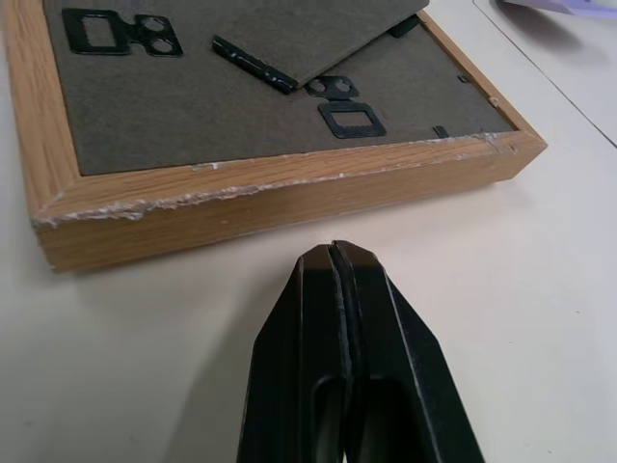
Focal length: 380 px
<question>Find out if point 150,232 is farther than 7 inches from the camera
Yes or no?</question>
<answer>No.</answer>
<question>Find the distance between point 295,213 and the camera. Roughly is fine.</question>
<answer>4 inches.</answer>
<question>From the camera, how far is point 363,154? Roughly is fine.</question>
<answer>5 inches.</answer>
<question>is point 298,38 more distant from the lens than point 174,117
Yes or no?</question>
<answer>Yes.</answer>
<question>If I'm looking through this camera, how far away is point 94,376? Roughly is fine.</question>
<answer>3 inches.</answer>
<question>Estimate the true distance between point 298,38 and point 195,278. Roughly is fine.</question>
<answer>4 inches.</answer>
